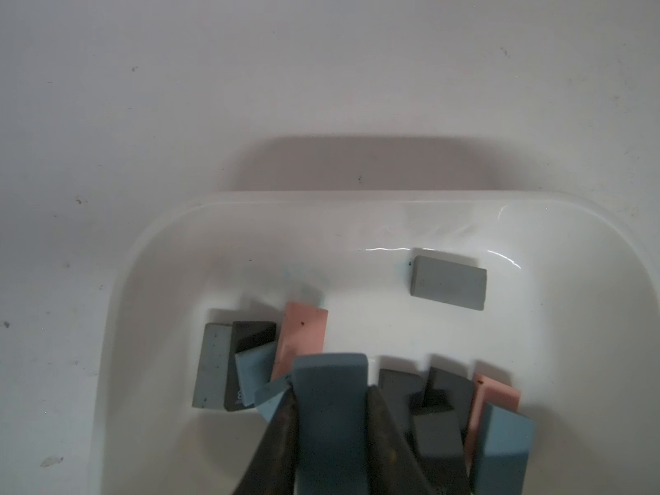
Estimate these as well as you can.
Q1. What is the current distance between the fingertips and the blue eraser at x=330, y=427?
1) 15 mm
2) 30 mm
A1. 1)

